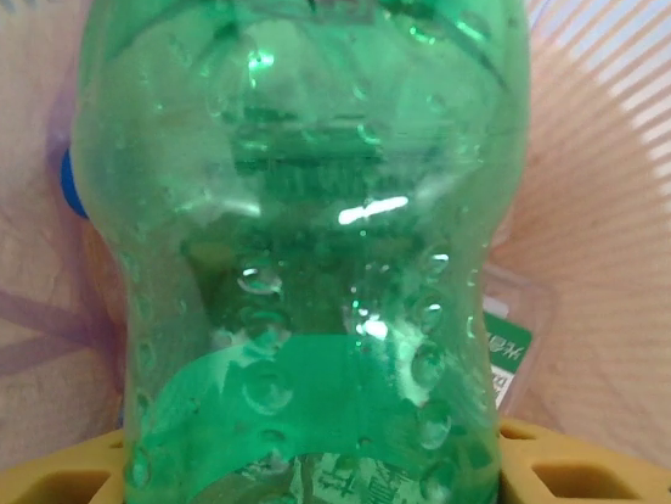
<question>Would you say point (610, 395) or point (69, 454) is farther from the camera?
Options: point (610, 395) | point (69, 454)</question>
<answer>point (610, 395)</answer>
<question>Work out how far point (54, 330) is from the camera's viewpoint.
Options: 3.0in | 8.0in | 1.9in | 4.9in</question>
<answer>8.0in</answer>
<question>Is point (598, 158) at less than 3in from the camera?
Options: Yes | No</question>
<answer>No</answer>
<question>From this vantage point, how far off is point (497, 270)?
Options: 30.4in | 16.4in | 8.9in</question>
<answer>8.9in</answer>
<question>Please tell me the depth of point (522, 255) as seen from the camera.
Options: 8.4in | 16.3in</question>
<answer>8.4in</answer>
